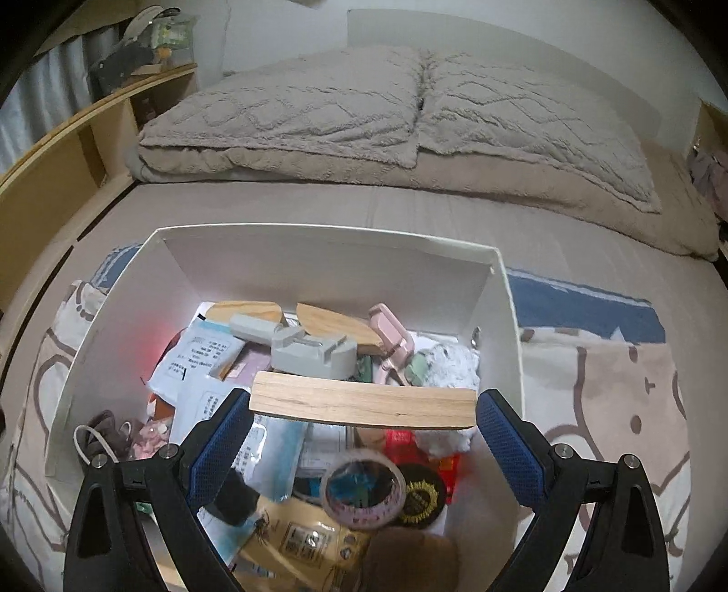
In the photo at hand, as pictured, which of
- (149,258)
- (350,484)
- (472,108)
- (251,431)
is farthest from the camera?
(472,108)

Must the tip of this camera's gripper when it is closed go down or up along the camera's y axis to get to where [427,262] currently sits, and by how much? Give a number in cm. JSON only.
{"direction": "up", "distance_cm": 7.3}

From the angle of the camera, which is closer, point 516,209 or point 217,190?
point 516,209

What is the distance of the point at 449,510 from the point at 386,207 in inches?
16.76

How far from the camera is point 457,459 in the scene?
17.8cm

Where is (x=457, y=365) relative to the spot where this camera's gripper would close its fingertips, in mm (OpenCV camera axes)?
(59, -2, 46)

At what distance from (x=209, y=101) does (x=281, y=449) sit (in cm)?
73.4

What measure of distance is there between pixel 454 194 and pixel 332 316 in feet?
1.262

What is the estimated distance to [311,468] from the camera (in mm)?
150

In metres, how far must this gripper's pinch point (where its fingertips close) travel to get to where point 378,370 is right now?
0.100

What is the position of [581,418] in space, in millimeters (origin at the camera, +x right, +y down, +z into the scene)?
(213, 104, 204)

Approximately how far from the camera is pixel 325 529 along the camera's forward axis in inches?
4.69

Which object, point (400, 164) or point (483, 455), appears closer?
point (483, 455)

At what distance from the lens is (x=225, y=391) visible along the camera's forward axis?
0.164m

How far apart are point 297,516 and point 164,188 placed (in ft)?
2.423

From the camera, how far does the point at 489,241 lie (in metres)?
0.394

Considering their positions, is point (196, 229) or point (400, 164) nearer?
point (196, 229)

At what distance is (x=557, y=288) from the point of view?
1.050ft

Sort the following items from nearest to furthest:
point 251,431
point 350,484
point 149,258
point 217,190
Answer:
point 350,484 < point 251,431 < point 149,258 < point 217,190

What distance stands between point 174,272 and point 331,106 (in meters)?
0.432

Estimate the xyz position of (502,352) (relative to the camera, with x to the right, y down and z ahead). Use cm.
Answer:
(7.9, 2.3, 15.0)

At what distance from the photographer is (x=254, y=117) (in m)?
0.451

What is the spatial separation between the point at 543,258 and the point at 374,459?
39.7 cm

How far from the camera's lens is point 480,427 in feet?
0.340

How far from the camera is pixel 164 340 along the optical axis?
237 millimetres

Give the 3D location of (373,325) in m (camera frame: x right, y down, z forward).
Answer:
(0.006, 0.011, 0.233)

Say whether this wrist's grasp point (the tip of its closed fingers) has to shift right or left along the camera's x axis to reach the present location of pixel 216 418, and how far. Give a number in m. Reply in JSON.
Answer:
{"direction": "left", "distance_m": 0.054}
